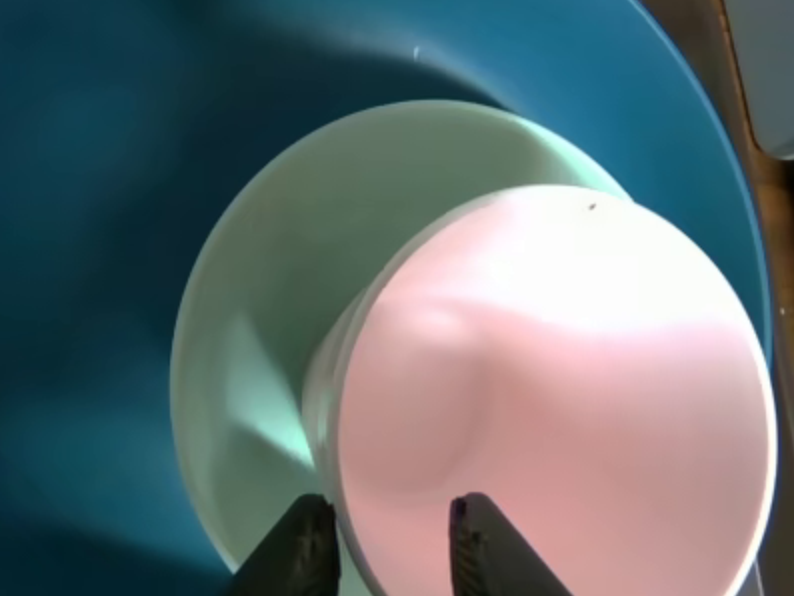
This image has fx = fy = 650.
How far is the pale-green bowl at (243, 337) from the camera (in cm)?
14.1
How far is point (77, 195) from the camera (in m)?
0.15
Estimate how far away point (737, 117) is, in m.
0.23
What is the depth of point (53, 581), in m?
0.13
